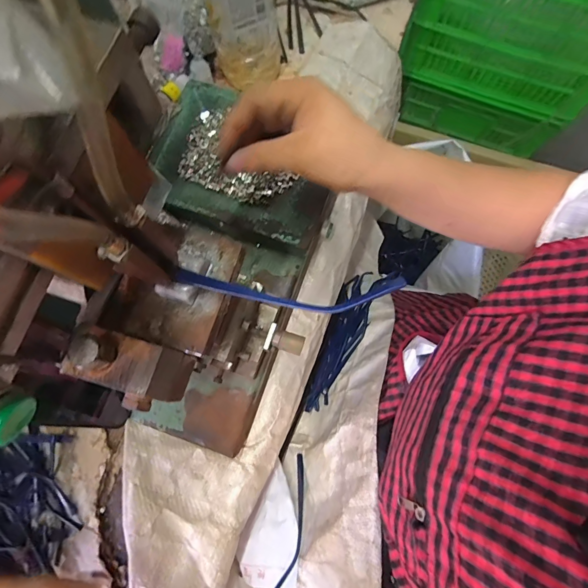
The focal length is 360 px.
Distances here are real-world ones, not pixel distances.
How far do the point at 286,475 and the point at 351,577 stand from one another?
139 millimetres

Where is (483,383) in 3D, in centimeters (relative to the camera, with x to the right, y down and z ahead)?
(13.8, 6.5, 26.0)

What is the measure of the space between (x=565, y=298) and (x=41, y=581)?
0.42m

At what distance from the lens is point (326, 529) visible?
1.365ft

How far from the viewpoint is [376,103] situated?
565mm

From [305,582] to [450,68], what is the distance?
223.7 cm

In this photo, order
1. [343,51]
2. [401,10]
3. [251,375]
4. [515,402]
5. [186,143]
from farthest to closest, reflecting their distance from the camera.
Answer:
[401,10] → [343,51] → [186,143] → [251,375] → [515,402]

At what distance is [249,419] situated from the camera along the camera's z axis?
0.38 metres

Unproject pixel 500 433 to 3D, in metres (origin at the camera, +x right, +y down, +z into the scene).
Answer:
(0.137, 0.092, 0.236)

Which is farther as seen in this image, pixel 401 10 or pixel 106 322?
pixel 401 10

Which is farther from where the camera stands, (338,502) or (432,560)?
(338,502)

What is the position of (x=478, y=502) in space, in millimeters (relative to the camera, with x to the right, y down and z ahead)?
(115, 130, 223)

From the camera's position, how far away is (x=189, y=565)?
0.36 metres

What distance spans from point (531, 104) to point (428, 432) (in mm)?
2005

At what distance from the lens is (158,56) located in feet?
1.74

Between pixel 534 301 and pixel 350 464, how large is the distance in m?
0.27

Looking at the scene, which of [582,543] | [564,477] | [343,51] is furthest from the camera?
[343,51]

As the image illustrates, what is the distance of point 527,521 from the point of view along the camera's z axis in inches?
7.79

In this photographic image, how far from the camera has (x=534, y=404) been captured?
23.2cm

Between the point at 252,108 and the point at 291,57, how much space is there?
0.42 metres

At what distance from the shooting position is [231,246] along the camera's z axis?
9.57 inches

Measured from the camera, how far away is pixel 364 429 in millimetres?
420

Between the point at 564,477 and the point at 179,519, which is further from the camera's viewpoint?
the point at 179,519
